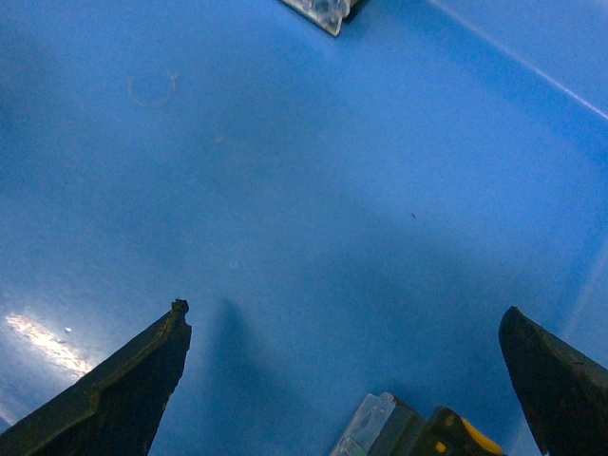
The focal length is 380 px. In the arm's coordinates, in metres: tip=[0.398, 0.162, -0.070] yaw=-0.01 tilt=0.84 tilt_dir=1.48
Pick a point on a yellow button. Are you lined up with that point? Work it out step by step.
Yellow button: pixel (483, 441)
Going straight down, the gripper lands at: (334, 330)
Error right in the image: about 0.035 m
Error up in the image: about -0.028 m
Image right, in the arm's axes = (cos(yaw), sin(yaw)) = (cos(-0.01), sin(-0.01)) = (1.000, -0.010)
Image up, in the arm's axes = (-sin(yaw), cos(yaw)) = (0.010, 1.000)
Move = error right * image right + error up * image up = 0.035 * (1.000, -0.010) + (-0.028) * (0.010, 1.000) = (0.035, -0.028) m
New position = tip + move = (0.398, 0.162) + (0.035, -0.028) = (0.433, 0.134) m
Length of the move = sqrt(0.035^2 + (-0.028)^2) = 0.045 m
Lined up (within 0.02 m)? 0.045 >= 0.02, so no
